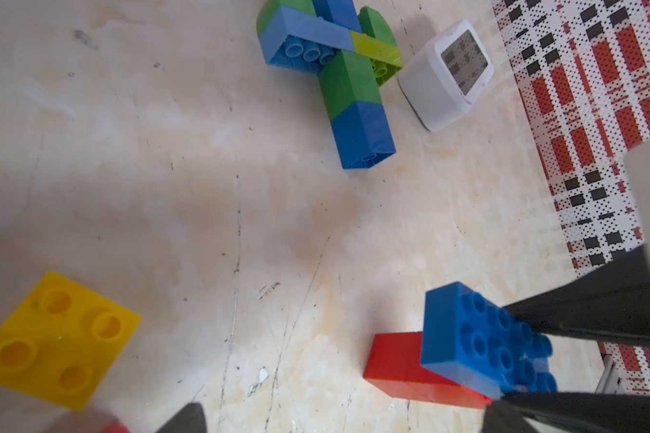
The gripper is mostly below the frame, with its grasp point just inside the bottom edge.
**What is the fingertip distance to the white clock at (443, 78), in centimeters?**
31.1

**does the gripper need to shift right to line up with the blue brick at (360, 126)**
Yes

**to reach the curved green brick at (376, 28) the gripper should move how much each direction in its frame
In centimeters, please.**
2.8 to the right, then 11.0 up, then 26.4 forward

**Give the distance from the end effector fingertips to the green end brick at (347, 76). In centimeters, please.**
21.9

